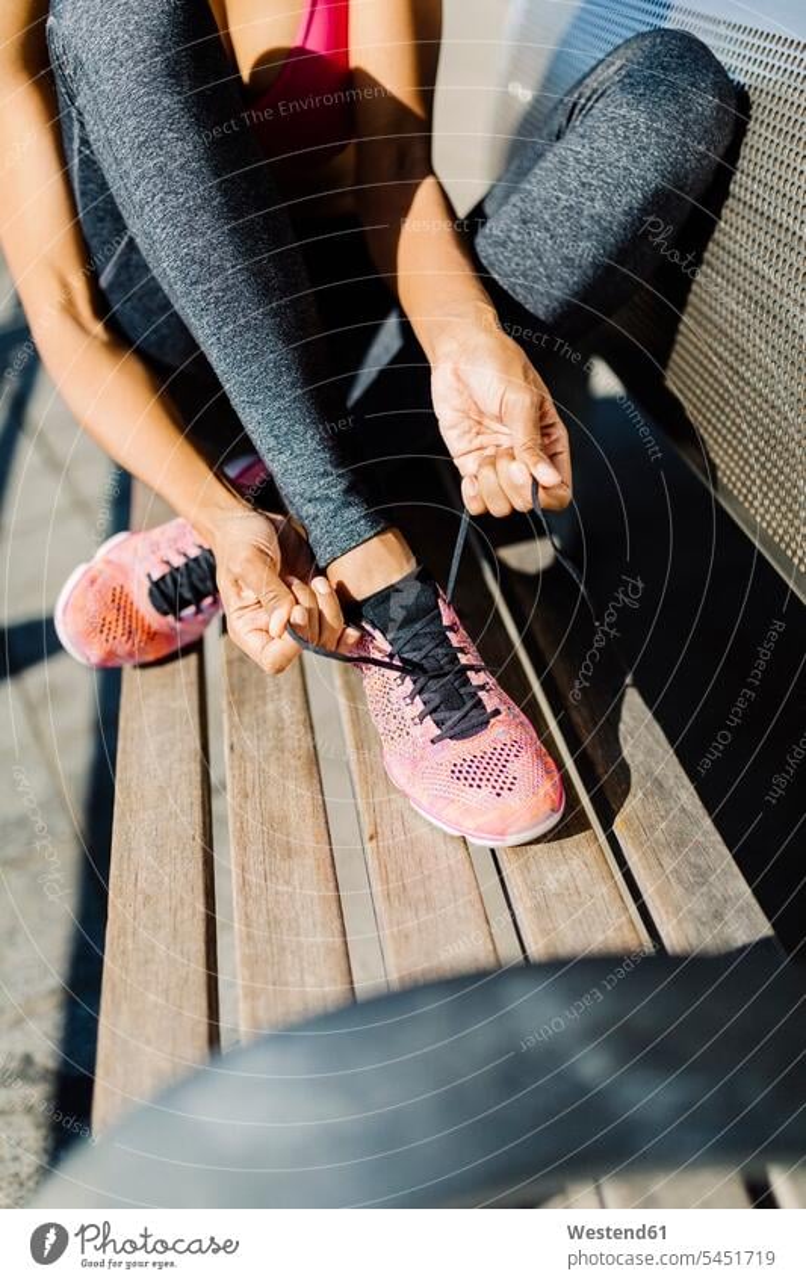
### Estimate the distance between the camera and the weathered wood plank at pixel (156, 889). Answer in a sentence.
Seen from the camera, the weathered wood plank at pixel (156, 889) lies at a depth of 96.5 cm.

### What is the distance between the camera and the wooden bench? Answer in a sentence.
The photo places the wooden bench at a depth of 96.4 cm.

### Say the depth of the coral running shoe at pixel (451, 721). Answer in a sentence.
The camera depth at the coral running shoe at pixel (451, 721) is 99.6 cm.

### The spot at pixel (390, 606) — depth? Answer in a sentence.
The spot at pixel (390, 606) appears at a camera distance of 100.6 cm.

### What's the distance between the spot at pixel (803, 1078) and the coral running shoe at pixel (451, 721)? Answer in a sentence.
The coral running shoe at pixel (451, 721) lies at a distance from the spot at pixel (803, 1078) of about 32.6 cm.

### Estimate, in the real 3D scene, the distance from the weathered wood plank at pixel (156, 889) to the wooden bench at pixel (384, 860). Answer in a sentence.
distance from the weathered wood plank at pixel (156, 889) to the wooden bench at pixel (384, 860) is roughly 15.5 cm

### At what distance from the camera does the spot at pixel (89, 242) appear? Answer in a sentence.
Along the camera's viewing axis, the spot at pixel (89, 242) is 106.2 cm out.

